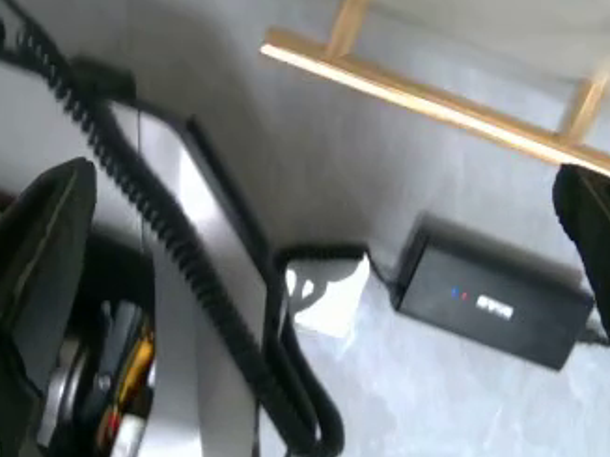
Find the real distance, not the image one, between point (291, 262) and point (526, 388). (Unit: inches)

12.9 inches

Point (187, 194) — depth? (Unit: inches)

18.0 inches

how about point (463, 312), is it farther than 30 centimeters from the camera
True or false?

true

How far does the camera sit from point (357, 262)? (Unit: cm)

72.5 centimeters

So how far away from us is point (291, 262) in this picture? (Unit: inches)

28.4 inches

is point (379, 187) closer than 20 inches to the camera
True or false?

false

